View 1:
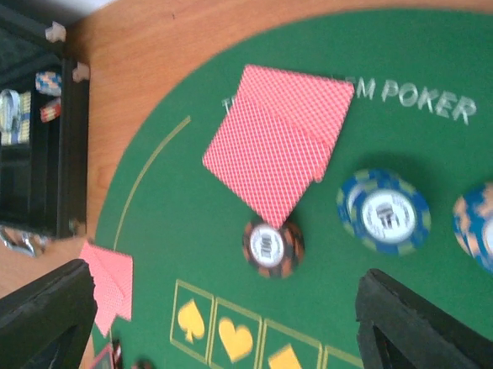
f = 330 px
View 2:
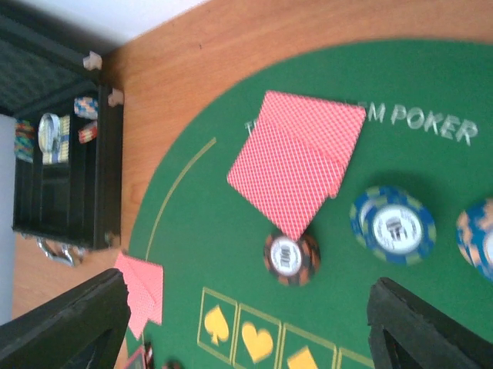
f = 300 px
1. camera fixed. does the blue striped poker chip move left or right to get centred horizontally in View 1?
left
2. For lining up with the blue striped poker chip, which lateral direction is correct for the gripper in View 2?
right
